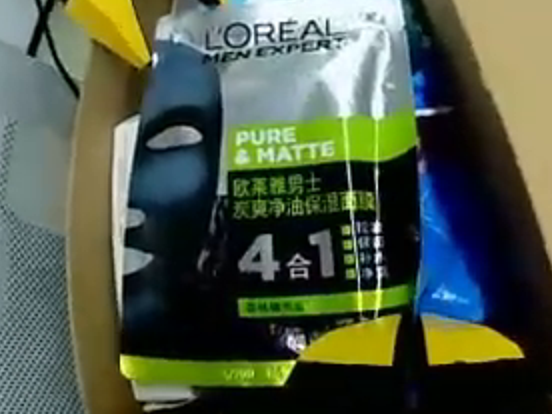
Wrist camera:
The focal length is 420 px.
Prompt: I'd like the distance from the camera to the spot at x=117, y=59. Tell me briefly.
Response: Estimated at 19.1cm.

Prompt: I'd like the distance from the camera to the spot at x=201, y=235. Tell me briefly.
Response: Estimated at 15.5cm.

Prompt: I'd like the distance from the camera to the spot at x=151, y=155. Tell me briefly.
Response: Estimated at 17.0cm.

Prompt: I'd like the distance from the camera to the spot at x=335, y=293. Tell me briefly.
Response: Estimated at 13.9cm.

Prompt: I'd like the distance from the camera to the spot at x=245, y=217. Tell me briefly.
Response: Estimated at 15.3cm.

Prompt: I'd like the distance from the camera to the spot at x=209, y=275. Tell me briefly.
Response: Estimated at 15.1cm.

